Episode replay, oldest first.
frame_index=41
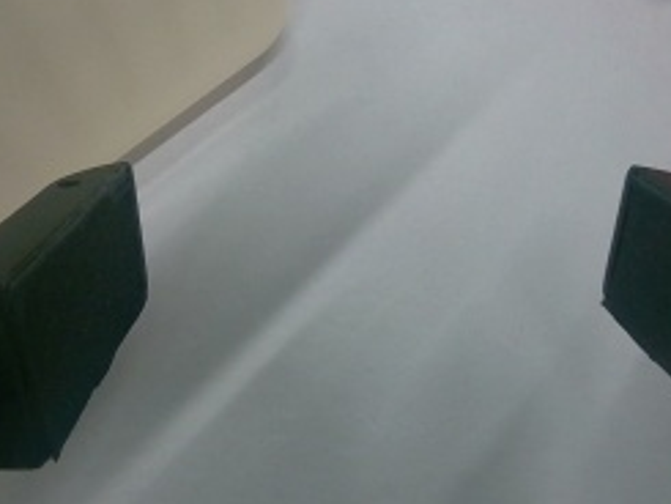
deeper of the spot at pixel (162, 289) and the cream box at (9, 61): the spot at pixel (162, 289)
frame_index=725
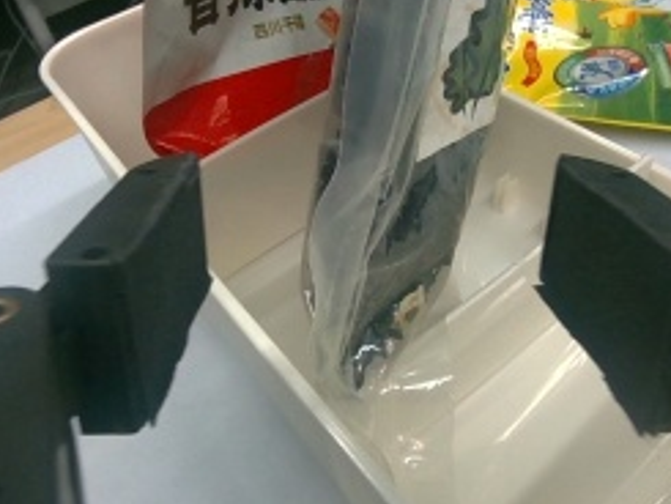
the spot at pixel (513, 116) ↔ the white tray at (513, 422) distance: 11.1 cm
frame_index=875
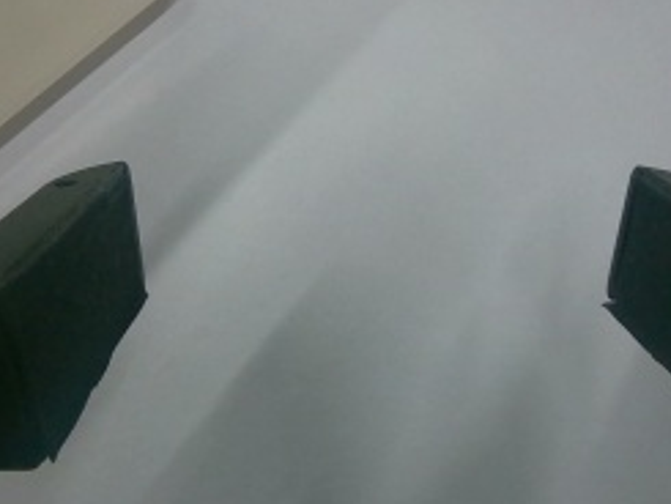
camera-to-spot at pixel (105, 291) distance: 9.0 cm
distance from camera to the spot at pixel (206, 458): 11.4 cm
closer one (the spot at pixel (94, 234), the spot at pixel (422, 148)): the spot at pixel (94, 234)
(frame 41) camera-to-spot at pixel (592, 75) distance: 16.4 cm
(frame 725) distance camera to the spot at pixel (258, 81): 22.7 cm
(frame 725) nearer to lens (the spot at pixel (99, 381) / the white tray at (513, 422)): the spot at pixel (99, 381)
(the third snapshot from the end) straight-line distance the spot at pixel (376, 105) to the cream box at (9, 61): 8.9 cm
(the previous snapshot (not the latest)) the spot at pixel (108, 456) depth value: 20.6 cm
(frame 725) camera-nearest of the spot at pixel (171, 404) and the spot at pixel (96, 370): the spot at pixel (96, 370)
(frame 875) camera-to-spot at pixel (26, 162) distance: 14.9 cm
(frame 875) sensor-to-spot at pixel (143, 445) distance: 11.6 cm
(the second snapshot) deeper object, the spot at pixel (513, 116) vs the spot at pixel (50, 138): the spot at pixel (50, 138)
